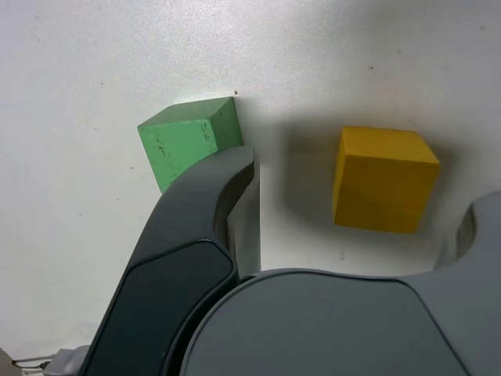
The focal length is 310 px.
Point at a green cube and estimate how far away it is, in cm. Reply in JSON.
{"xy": [186, 132], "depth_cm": 14.1}
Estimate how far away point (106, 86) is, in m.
0.181
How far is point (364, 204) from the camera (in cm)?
13.9
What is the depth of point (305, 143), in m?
0.173
